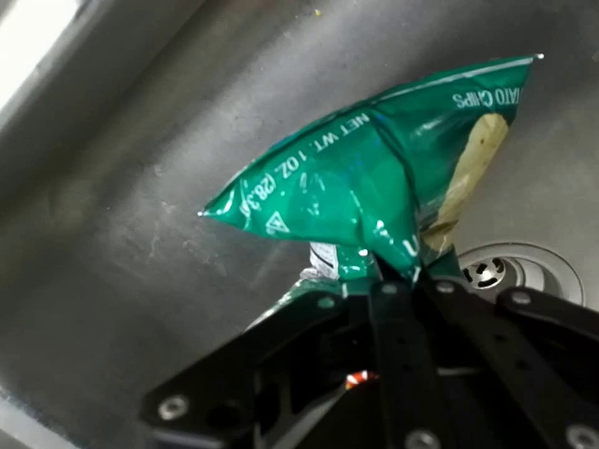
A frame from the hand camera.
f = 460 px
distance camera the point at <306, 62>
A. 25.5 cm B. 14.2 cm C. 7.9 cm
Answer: A
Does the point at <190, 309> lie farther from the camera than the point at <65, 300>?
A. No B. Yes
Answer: B
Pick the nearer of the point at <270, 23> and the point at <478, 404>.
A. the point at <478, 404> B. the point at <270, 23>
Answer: A
